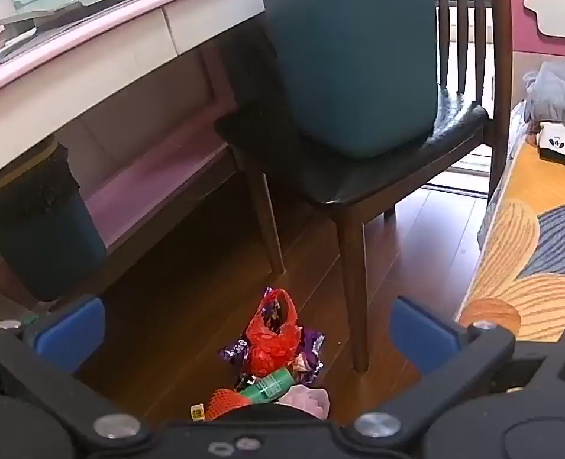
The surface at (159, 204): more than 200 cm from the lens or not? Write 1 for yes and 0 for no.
0
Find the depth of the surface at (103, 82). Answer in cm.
48.6 cm
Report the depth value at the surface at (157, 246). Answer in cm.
132.4 cm
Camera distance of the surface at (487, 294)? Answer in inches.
17.8 in
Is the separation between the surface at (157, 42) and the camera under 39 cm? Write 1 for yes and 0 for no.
0
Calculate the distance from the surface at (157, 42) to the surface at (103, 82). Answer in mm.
102 mm
